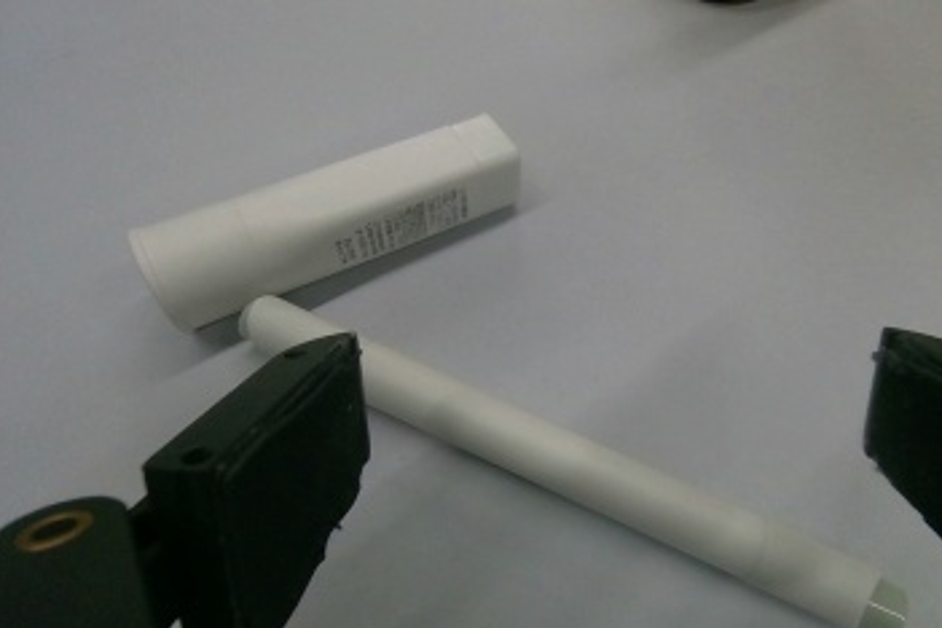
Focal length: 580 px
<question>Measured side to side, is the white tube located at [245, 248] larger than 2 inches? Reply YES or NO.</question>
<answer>NO</answer>
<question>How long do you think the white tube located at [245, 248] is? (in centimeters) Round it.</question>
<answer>I make the white tube located at [245, 248] about 9 centimeters.</answer>
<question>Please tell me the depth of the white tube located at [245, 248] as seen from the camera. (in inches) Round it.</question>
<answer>Roughly 5 inches.</answer>
